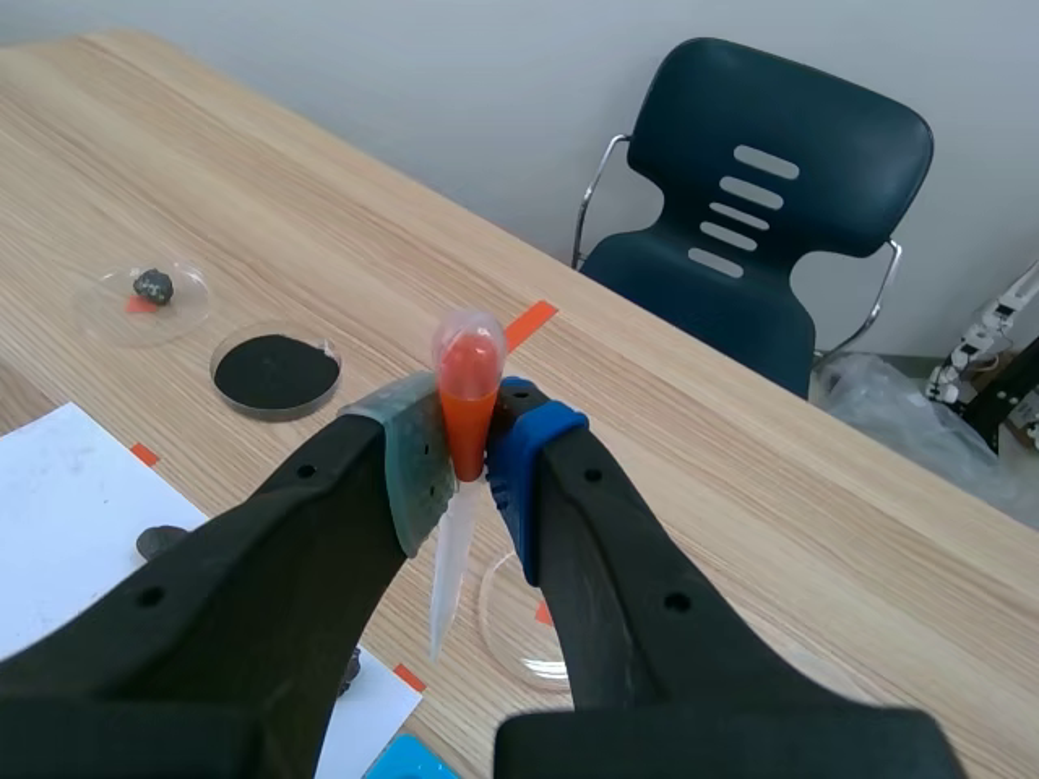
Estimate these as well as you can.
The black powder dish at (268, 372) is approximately 87 mm in width.
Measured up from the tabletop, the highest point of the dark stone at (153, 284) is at 20 mm.
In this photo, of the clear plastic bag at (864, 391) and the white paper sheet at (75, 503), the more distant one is the clear plastic bag.
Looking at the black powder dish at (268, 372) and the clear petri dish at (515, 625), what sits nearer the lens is the clear petri dish.
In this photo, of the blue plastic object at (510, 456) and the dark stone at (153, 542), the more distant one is the dark stone.
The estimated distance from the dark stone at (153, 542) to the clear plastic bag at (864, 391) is 1545 mm.
